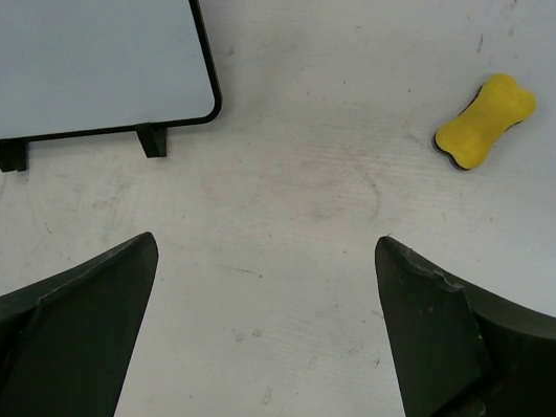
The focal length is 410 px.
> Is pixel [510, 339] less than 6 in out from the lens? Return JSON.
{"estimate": true}
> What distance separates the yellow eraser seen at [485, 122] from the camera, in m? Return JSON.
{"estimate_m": 0.300}
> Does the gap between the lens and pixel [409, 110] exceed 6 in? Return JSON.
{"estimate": true}
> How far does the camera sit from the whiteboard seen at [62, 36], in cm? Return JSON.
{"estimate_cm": 30.7}
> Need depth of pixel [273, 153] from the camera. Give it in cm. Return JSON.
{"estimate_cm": 35.0}
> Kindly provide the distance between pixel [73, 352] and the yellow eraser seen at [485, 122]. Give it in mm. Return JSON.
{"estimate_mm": 303}
